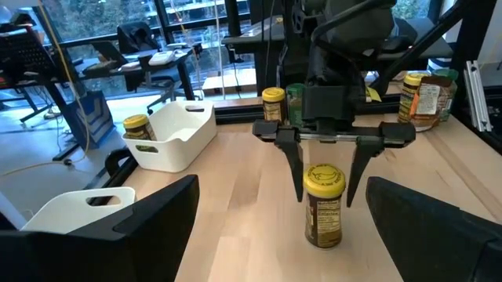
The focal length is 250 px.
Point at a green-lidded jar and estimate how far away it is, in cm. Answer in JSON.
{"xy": [295, 89], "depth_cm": 55.3}
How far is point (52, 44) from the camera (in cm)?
186.3
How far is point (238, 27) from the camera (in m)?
1.02
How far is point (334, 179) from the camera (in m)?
0.29
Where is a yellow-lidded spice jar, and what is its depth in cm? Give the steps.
Location: (323, 176)
Edges: (307, 206), (340, 206)
Size in pixels = 340 - 307 = 33 px
Physical size ≈ 3.9 cm
Distance = focal length * physical size / size in pixels = 250 * 3.9 / 33 = 29.5 cm
